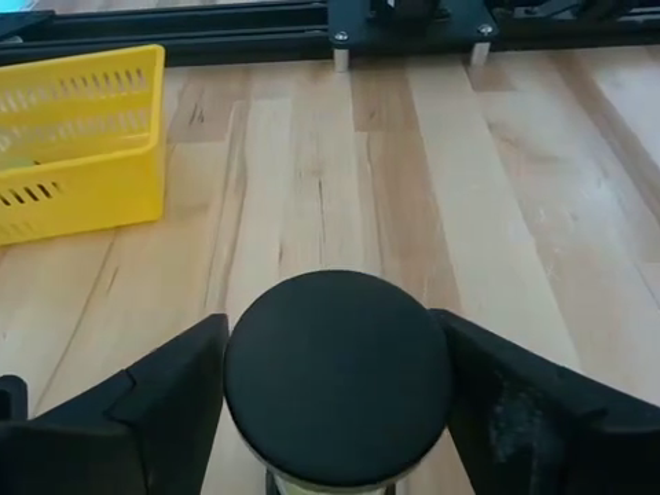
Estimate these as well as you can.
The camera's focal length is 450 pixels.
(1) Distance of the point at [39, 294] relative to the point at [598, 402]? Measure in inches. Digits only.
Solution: 9.5
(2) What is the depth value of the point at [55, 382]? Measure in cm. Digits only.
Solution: 18.7
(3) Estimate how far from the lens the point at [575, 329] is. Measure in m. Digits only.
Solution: 0.206
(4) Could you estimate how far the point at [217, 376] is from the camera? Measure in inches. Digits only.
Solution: 3.5
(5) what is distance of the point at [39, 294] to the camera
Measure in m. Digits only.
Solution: 0.218
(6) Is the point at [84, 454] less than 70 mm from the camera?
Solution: yes
